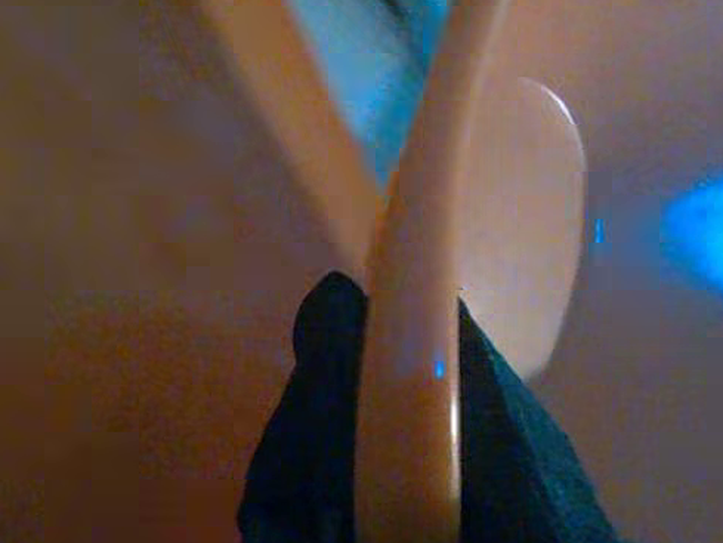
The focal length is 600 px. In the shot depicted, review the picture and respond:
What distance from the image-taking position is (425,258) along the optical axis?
6.1 cm

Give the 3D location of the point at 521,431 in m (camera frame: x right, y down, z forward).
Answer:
(0.015, 0.015, 0.059)

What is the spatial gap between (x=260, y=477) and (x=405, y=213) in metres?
0.03

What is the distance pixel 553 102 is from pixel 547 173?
1.8 cm

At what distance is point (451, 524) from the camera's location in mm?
60

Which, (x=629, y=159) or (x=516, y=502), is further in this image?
(x=629, y=159)

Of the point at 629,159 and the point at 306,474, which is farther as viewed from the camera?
the point at 629,159

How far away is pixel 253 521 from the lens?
0.06 m

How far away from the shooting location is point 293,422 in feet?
0.20

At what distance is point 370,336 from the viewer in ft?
0.20

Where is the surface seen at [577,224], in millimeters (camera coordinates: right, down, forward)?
(59, -13, 167)

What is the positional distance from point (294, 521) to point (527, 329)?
11.0 centimetres

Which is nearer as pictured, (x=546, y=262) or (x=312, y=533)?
(x=312, y=533)

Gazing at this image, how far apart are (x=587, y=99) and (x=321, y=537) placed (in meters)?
0.14

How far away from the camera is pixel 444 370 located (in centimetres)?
5.9

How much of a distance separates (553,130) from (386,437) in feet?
0.40

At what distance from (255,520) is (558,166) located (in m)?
0.13

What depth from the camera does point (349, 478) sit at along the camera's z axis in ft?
0.20

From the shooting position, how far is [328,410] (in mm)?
61

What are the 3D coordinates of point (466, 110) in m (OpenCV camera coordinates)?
(0.012, -0.018, 0.067)

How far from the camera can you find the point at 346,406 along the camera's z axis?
0.199 feet
